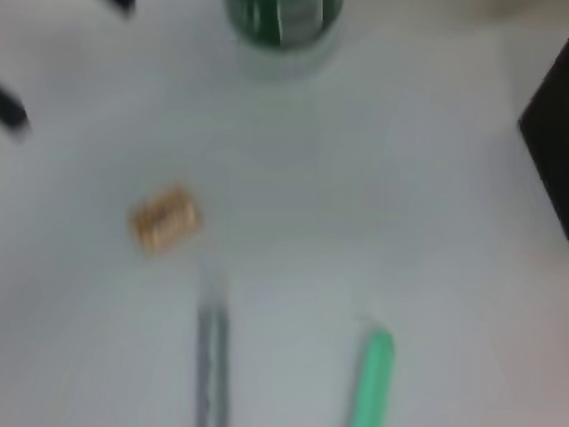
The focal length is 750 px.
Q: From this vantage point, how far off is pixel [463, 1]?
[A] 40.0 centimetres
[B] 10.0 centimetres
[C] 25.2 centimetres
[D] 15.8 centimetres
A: [A]
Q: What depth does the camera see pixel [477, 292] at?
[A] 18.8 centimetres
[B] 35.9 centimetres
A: [B]
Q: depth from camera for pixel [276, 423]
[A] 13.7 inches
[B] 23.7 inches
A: [A]
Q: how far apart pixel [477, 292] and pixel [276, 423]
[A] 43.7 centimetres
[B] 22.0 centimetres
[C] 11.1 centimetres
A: [C]
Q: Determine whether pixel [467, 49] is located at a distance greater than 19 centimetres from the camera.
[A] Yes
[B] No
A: [A]
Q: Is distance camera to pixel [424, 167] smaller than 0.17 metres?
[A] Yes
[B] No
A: [B]
